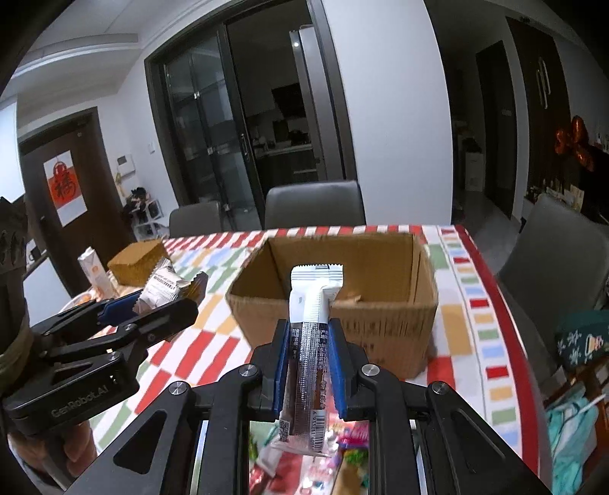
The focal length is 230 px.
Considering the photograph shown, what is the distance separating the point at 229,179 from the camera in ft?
5.67

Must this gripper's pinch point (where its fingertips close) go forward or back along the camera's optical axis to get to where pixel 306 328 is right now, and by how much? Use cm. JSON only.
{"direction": "back", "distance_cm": 2.1}

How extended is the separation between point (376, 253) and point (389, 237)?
0.03 meters

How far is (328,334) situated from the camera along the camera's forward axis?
0.11 m

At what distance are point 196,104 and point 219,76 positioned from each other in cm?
31.3

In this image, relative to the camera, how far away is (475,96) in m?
1.98

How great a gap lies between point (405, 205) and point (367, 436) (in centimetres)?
136.4

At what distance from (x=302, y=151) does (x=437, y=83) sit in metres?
2.57

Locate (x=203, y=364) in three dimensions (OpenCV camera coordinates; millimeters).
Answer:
(-182, 180, 356)

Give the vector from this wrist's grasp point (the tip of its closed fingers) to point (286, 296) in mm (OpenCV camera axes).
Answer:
(-40, 26, 301)

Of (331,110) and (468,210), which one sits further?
(468,210)

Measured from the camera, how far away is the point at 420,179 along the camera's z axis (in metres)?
1.21

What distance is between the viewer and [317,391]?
0.10 metres

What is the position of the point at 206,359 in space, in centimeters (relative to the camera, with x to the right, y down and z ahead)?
(-18.0, 17.3, 36.5)

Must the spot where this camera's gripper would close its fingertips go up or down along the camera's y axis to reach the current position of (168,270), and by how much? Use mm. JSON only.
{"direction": "up", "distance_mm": 31}

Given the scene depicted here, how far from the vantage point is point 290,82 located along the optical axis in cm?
269.9

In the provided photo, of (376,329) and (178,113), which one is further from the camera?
(178,113)

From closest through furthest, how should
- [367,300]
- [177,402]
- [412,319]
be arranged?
[177,402] < [412,319] < [367,300]

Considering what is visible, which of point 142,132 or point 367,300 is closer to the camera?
point 367,300

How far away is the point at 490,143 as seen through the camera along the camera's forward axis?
2.13 metres

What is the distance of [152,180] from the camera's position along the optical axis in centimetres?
178.9

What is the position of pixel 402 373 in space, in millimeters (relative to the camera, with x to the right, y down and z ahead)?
(123, 144, 263)

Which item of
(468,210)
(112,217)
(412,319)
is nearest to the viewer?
(412,319)

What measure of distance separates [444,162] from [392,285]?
1166 mm

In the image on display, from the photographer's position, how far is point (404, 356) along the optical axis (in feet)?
0.79

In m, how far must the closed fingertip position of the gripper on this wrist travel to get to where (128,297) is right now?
0.14

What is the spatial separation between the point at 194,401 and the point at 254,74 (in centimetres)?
405.4
